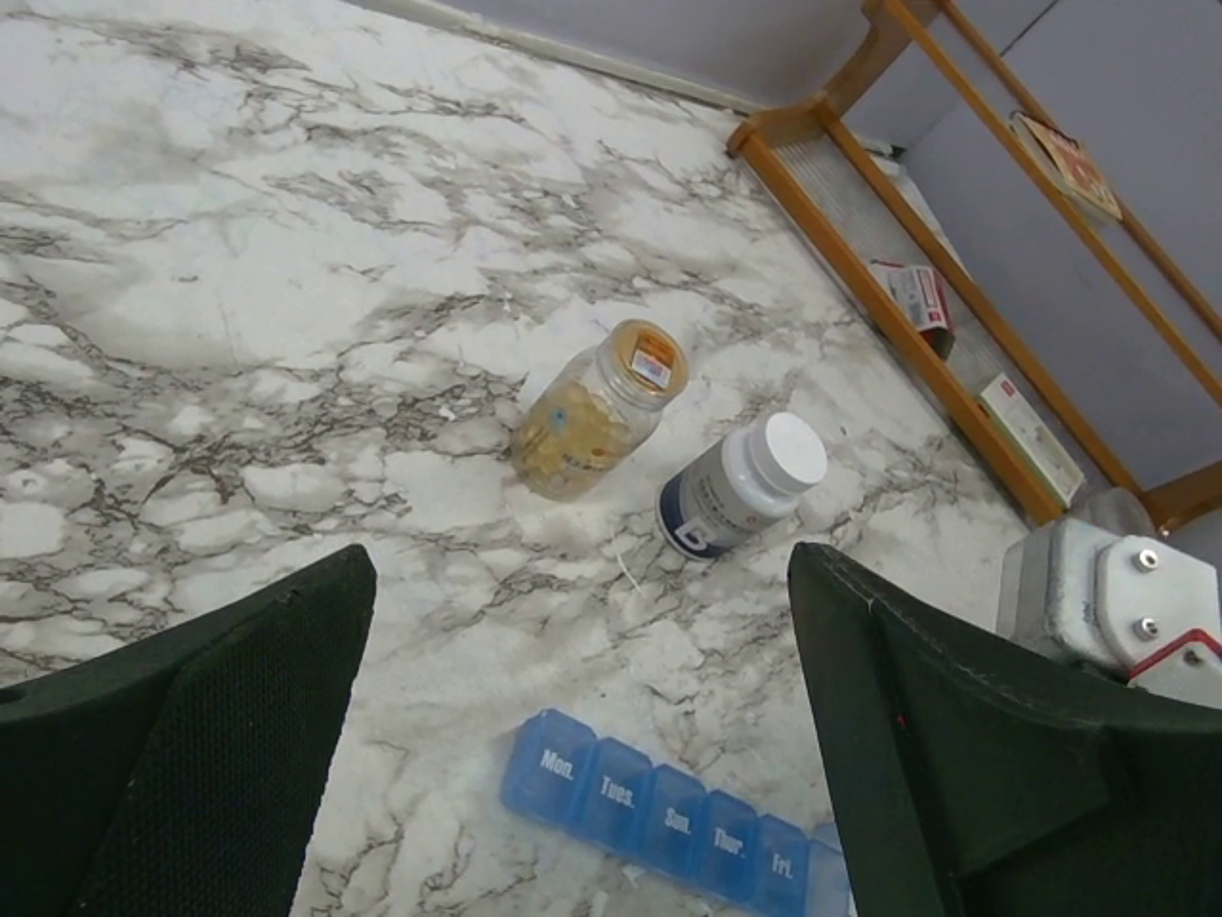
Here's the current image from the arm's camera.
Q: Can I get the width of the white cap at pixel x=787, y=449 in centimetres? Just the number.
A: 3.9
Q: Check whether the width of the bottle at pixel x=749, y=482 is under 8 cm. Answer yes or no.
A: yes
Q: i need the depth for the bottle at pixel x=749, y=482
Measure in centimetres. Just the number.
A: 35.6
Q: What is the distance between the camera and the white cap at pixel x=787, y=449 in centimetres? Just the number.
A: 35.0
Q: How long do you think the bottle at pixel x=749, y=482 is in centimetres? Just the number.
A: 9.5
